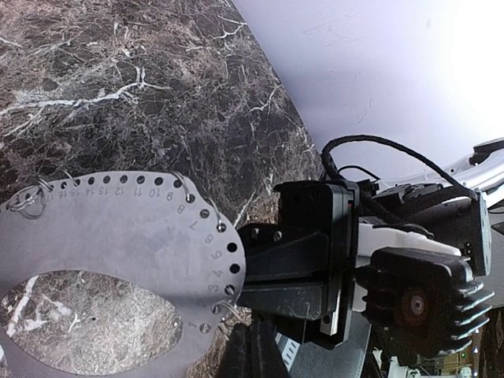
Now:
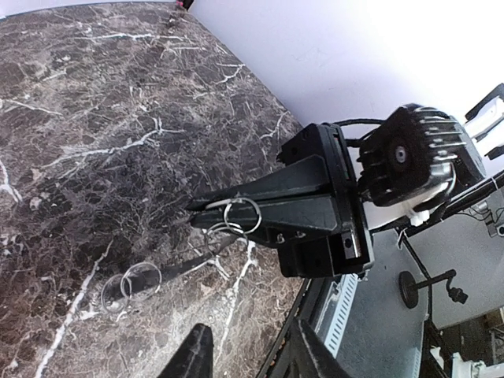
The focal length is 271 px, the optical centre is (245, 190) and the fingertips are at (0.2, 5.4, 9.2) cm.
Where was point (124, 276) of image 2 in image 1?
[80, 274]
